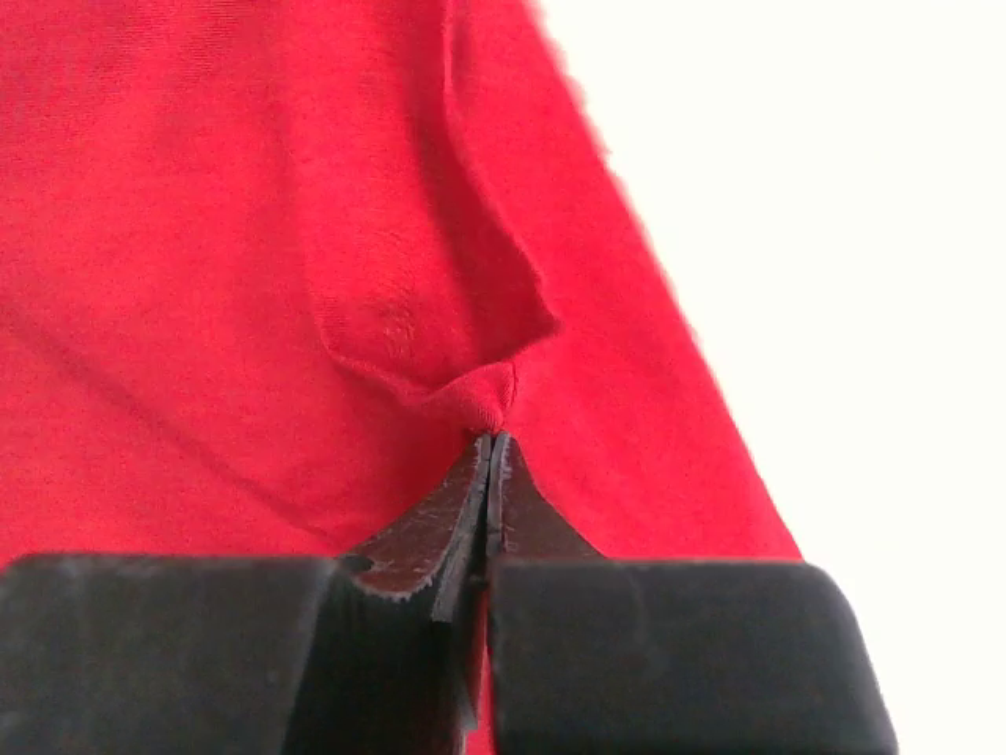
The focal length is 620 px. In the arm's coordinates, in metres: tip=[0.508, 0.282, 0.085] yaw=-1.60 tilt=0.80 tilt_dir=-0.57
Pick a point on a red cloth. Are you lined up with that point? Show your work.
Red cloth: pixel (319, 239)
Going straight down, the gripper lands at: (431, 407)
Gap right in the picture ~ -0.028 m
Gap up in the picture ~ 0.049 m
Picture right, in the arm's axes = (cos(yaw), sin(yaw)) = (cos(-1.60), sin(-1.60)) = (-0.029, -1.000)
Picture up, in the arm's axes = (-sin(yaw), cos(yaw)) = (1.000, -0.029)
Move = gap right * picture right + gap up * picture up = -0.028 * (-0.029, -1.000) + 0.049 * (1.000, -0.029) = (0.050, 0.027) m
Goal = tip + move = (0.508, 0.282) + (0.050, 0.027) = (0.558, 0.309) m
Distance to move = sqrt(0.050**2 + 0.027**2) = 0.057 m
Lined up (within 0.02 m)? 0.057 >= 0.02, so no
